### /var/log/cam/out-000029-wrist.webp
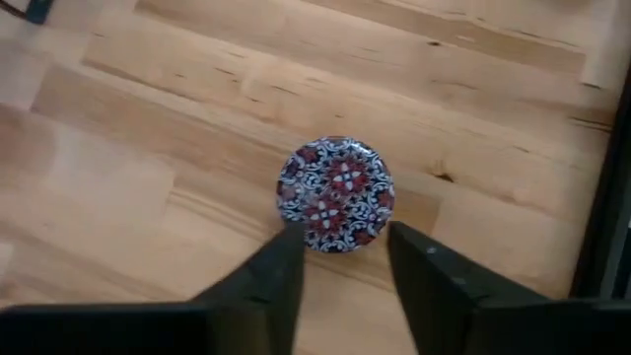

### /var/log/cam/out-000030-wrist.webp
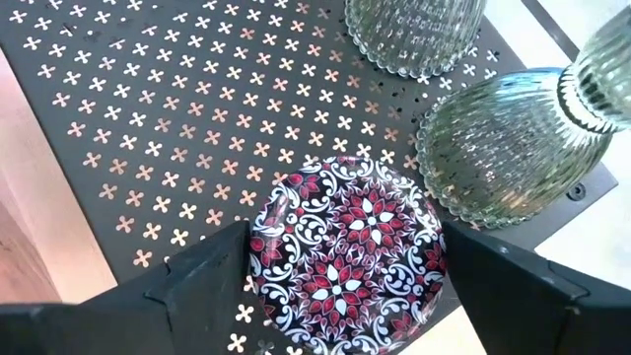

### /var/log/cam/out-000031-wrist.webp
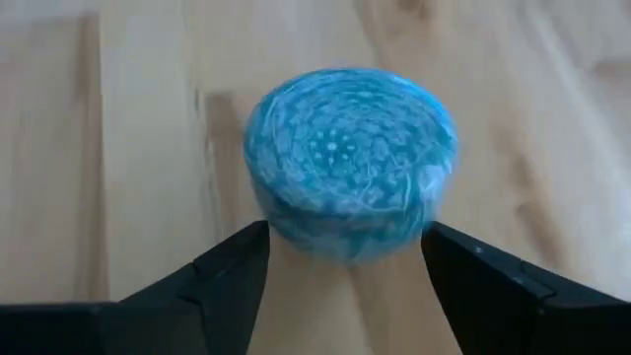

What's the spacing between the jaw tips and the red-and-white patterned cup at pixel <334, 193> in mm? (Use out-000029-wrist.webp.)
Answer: 54 millimeters.
